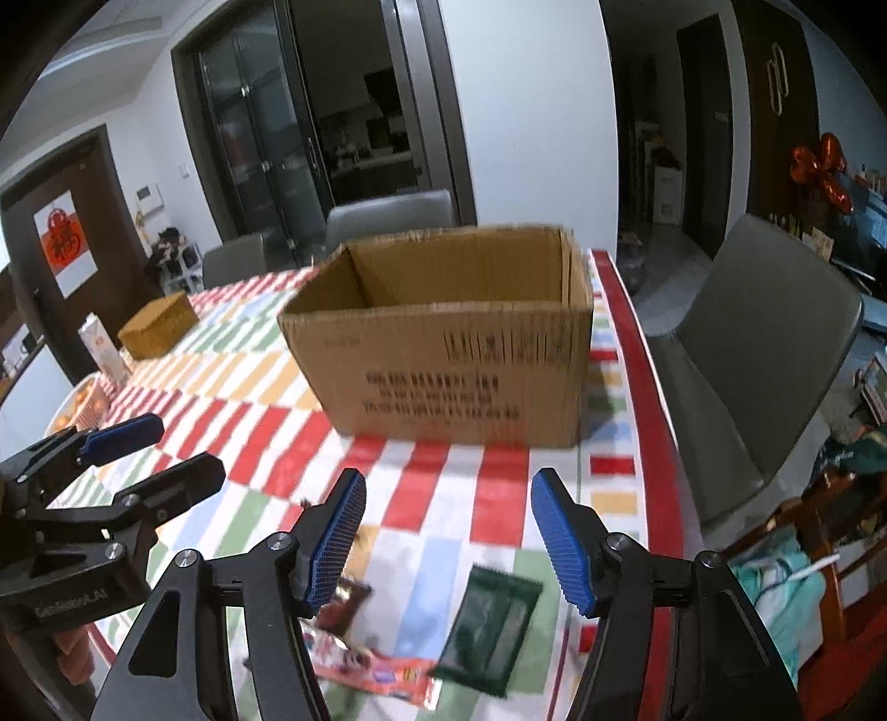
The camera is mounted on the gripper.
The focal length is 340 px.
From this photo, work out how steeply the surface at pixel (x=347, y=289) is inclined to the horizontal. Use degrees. 90
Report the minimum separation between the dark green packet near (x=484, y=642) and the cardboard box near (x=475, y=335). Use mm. 107
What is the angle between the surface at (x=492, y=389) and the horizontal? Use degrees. 88
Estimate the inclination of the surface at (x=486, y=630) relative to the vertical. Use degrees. 85
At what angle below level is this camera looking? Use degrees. 39
